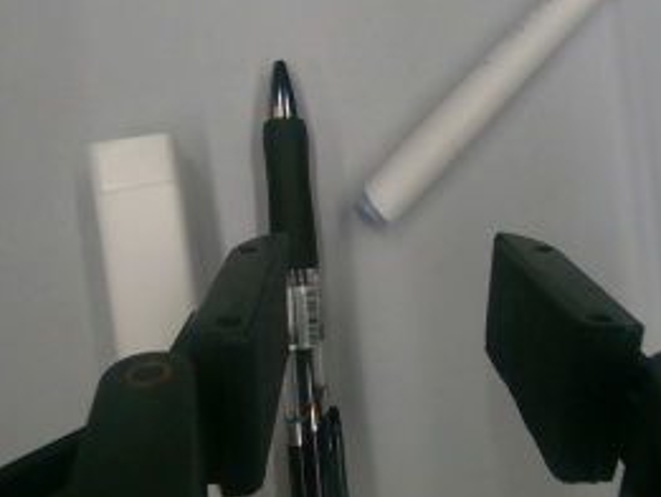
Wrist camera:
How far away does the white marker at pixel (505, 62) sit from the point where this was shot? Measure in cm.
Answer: Maybe 14.6cm.
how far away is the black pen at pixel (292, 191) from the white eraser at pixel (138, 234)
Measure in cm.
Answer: About 3.9cm apart.
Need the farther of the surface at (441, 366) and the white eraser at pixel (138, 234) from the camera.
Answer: Probably the surface at (441, 366).
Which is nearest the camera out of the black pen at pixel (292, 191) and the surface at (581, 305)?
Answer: Going with the surface at (581, 305).
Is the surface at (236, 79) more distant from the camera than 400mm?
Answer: No
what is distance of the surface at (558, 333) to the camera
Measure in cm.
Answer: The surface at (558, 333) sits about 7.5cm away.
